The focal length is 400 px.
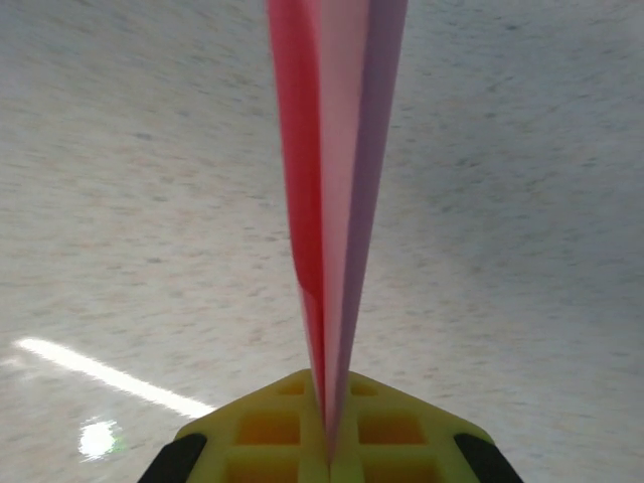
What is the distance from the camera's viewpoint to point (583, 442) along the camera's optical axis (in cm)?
25.0

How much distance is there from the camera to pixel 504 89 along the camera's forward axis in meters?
0.25

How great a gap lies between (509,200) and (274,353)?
0.18 m

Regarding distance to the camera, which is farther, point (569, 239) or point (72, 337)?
point (569, 239)

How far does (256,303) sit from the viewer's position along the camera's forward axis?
0.781 ft

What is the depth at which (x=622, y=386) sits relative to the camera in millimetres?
254

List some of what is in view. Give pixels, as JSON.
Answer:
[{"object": "paper", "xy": [337, 152]}]

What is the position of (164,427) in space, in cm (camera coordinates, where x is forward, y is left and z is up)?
(23.1, 9.4, -10.8)

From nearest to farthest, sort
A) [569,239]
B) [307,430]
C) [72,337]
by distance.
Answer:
[307,430], [72,337], [569,239]

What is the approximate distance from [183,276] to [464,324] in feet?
0.58

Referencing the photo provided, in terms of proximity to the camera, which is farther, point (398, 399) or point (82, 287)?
point (82, 287)

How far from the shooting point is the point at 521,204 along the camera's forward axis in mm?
253

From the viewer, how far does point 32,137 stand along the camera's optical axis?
9.10 inches

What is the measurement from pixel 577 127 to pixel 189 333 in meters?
0.28

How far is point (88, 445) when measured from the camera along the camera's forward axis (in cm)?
22.8

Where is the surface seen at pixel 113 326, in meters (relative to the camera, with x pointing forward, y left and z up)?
(0.231, 0.124, -0.048)

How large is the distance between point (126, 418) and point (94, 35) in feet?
0.76

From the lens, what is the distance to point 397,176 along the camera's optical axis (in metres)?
0.25
